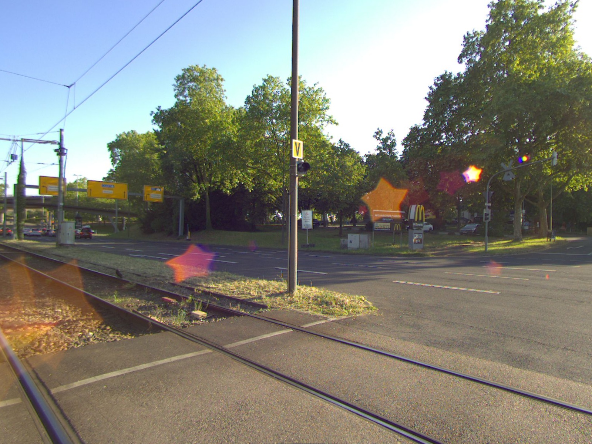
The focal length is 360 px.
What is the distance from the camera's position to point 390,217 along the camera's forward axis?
28.2 m

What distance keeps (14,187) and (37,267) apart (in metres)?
32.5

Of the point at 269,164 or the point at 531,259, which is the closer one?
the point at 531,259

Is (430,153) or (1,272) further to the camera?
(430,153)

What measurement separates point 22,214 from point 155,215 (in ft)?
75.9

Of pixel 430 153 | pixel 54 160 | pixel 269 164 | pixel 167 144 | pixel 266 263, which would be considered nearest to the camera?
pixel 266 263

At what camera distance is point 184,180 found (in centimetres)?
5643

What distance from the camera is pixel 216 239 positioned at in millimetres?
42001

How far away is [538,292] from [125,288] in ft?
36.3

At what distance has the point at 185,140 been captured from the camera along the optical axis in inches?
1821

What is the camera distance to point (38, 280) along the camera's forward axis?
11.1 m

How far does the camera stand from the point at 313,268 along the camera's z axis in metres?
14.6

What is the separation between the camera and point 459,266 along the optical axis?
15856 mm

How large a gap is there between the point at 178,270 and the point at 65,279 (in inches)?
137

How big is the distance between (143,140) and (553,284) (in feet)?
231

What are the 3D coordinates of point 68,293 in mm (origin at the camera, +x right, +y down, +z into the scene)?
(-5536, 1683, 9039)

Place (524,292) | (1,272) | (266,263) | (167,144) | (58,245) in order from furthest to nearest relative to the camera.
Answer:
(167,144) > (58,245) > (266,263) > (1,272) > (524,292)

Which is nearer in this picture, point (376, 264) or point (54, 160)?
point (376, 264)

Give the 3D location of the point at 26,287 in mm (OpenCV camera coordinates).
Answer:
(-7076, 1656, 9808)

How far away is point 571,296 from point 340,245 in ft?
69.6

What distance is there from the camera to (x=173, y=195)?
197 ft

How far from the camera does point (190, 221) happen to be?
53647 mm

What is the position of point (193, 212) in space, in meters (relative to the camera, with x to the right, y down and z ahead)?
(-15.63, -1.39, 56.10)
